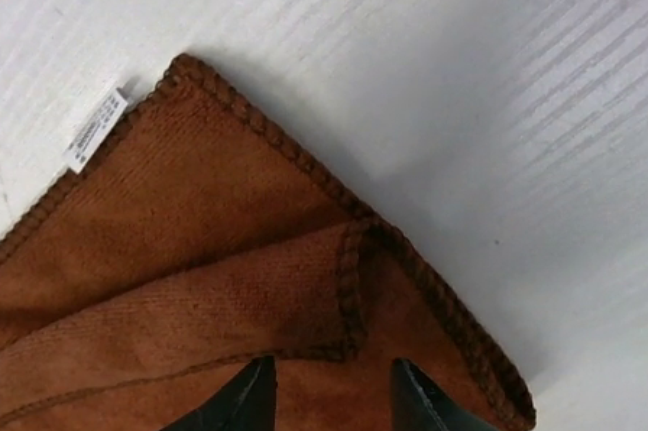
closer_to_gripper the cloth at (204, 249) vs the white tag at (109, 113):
the cloth
